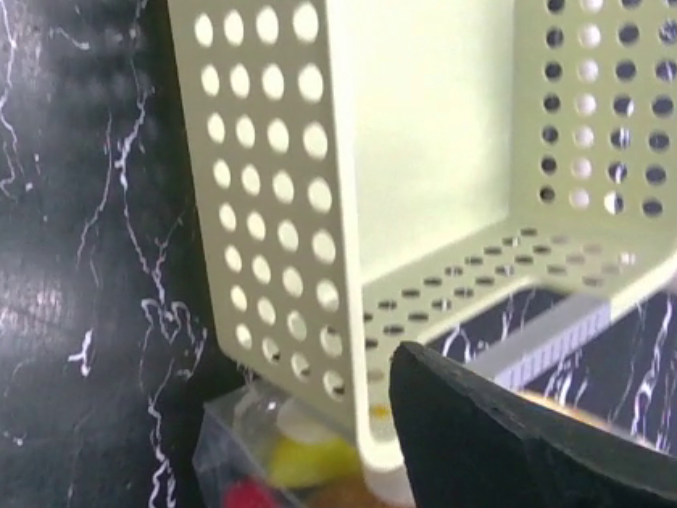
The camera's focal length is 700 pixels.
(1) Camera distance of pixel <482, 215>? In mm, please. Leave out the unit.
Solution: 372
(2) Does pixel <429, 383> lie beyond 57 millimetres of the camera?
Solution: Yep.
(3) what is distance of pixel <590, 218> to the camera
In mm, please. Leave out the unit.
Solution: 360
(4) Distance of pixel <158, 418> relative to pixel <129, 324>? In mm, please. Leave out the unit.
Solution: 41
(5) Can you tell me whether pixel <158, 418> or pixel <531, 97> is closer to the camera?
Solution: pixel <158, 418>
